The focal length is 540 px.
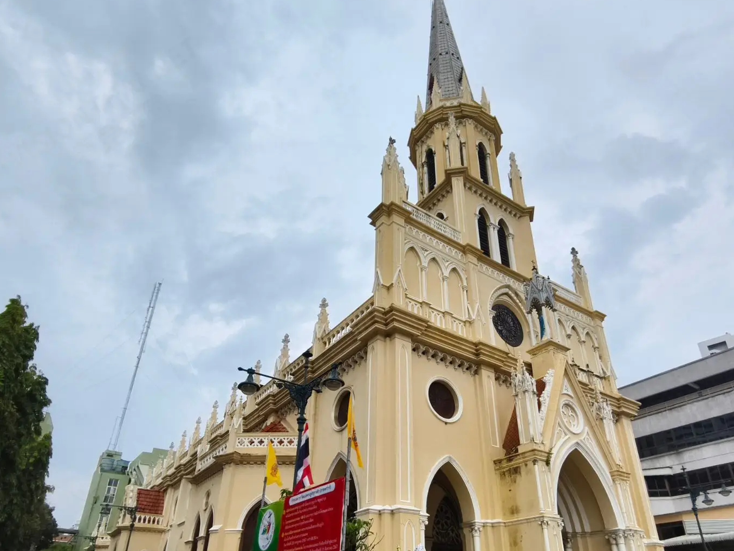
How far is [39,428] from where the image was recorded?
18740 mm

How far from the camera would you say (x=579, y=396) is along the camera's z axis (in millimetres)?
17895

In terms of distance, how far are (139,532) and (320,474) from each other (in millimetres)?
19516

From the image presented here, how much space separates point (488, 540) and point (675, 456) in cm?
2761

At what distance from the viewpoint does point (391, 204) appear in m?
19.3

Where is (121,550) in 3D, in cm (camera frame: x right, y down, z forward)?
(-1397, 1571, 3066)

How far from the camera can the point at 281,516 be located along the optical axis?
10124 millimetres

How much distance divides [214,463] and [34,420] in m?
6.11

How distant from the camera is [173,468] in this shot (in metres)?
32.8

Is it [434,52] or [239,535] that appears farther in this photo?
[434,52]

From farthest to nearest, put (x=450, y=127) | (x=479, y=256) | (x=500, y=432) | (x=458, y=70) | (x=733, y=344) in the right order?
1. (x=733, y=344)
2. (x=458, y=70)
3. (x=450, y=127)
4. (x=479, y=256)
5. (x=500, y=432)

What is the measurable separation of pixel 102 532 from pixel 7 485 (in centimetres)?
3706

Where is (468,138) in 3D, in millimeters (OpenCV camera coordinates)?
(5082, -6751, 26702)

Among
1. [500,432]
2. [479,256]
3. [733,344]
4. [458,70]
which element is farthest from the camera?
[733,344]

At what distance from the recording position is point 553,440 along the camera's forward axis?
16.2m

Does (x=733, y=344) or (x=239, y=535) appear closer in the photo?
(x=239, y=535)

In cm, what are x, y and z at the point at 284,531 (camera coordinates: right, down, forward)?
(-150, 469, 972)

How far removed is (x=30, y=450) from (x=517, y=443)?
17.7 m

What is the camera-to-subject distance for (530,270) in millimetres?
23934

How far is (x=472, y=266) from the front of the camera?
2070cm

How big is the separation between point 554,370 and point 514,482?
13.7 feet

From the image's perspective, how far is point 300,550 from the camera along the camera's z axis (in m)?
9.13

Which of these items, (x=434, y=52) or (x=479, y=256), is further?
(x=434, y=52)
